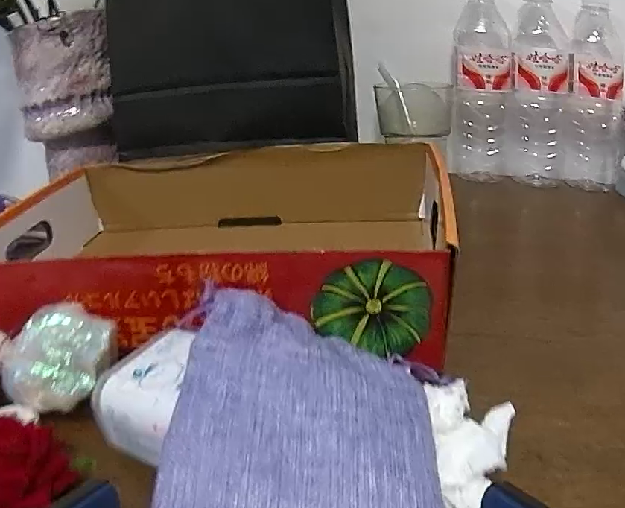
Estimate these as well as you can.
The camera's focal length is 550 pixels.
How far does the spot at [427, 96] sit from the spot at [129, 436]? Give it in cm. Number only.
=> 49.0
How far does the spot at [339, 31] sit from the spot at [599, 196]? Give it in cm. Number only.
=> 32.2
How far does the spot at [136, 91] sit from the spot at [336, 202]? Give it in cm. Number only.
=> 26.2
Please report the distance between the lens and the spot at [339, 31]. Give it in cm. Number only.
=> 51.0
